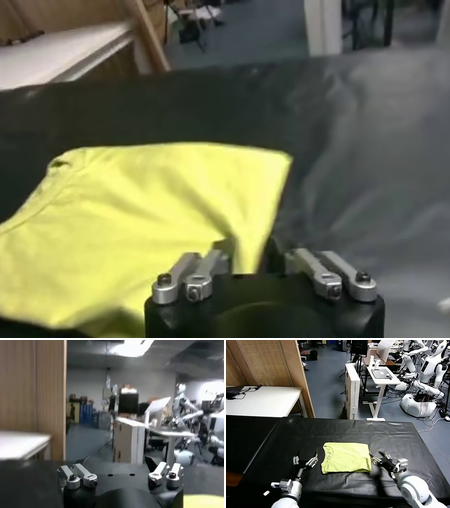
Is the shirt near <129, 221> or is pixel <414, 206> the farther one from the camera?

The shirt near <129, 221> is more distant.

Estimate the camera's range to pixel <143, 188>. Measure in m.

That's 0.296 m.

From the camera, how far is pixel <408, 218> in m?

It's 0.229 m away.

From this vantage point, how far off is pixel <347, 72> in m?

Pixel <347, 72> sits about 0.426 m away.

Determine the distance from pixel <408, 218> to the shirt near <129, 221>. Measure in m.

roughly 0.236 m

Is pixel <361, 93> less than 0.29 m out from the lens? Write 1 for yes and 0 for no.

0

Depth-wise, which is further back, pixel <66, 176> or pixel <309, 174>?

Looks like pixel <66, 176>.

